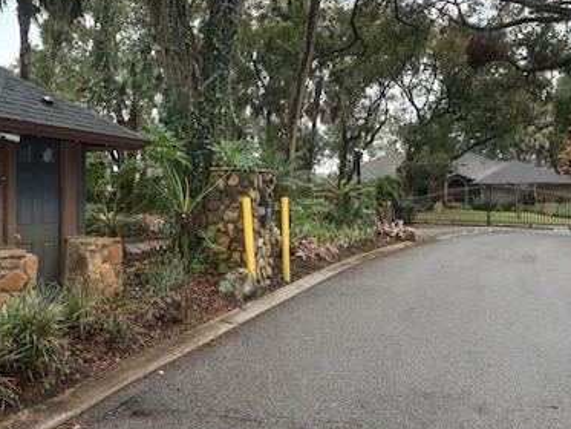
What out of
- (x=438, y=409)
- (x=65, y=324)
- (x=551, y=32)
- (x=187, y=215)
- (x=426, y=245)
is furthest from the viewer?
(x=551, y=32)

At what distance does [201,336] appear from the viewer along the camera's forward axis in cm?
518

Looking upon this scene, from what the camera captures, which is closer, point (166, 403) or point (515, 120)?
point (166, 403)

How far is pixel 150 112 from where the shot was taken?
14555 millimetres

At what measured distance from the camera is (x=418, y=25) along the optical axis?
16.9 meters

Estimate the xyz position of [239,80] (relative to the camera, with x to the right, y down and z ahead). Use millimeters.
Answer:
(-2067, -6013, 22676)

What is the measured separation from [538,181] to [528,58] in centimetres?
2003

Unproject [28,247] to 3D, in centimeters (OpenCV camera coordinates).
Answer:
(-276, 35, 546)

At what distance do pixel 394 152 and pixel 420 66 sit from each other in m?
18.0

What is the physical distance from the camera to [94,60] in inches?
616

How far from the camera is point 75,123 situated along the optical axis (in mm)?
5674

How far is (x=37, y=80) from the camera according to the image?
21551 millimetres

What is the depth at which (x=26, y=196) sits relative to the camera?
5402 millimetres

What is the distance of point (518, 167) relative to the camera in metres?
37.3

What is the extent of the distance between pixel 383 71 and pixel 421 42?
4618 millimetres

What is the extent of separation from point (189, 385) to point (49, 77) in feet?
60.9

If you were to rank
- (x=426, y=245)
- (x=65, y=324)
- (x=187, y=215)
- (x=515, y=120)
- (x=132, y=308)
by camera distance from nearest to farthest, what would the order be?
1. (x=65, y=324)
2. (x=132, y=308)
3. (x=187, y=215)
4. (x=426, y=245)
5. (x=515, y=120)

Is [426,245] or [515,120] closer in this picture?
[426,245]

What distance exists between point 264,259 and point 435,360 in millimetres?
3564

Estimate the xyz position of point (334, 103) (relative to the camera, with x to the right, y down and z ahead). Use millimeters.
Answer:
(2236, -5139, 23582)

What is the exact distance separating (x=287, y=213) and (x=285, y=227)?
21 centimetres

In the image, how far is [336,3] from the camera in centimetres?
1955

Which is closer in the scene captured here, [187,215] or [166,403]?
[166,403]
